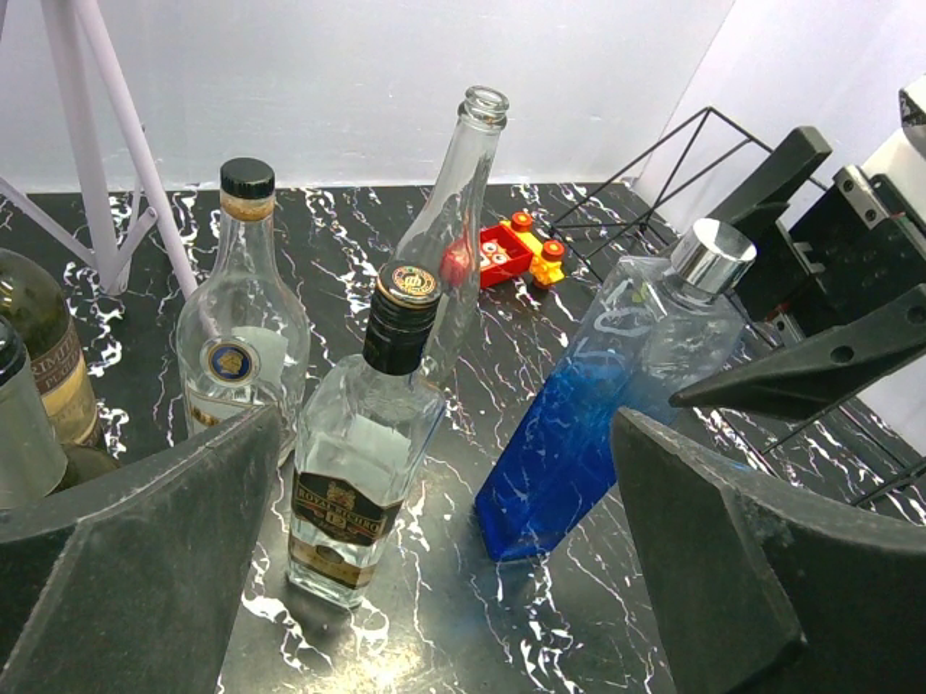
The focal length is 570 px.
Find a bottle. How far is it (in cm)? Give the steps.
Position in the image: (371, 418)
Edge pixels: (308, 405), (423, 455)
Size in pixels = sqrt((423 - 308)^2 + (455 - 405)^2) = 125 px
Real size ≈ 6.4 cm
Distance from the camera = focal length * real size / size in pixels = 570 * 6.4 / 125 = 29.2 cm
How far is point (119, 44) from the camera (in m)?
0.575
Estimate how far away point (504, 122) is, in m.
0.365
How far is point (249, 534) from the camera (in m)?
0.128
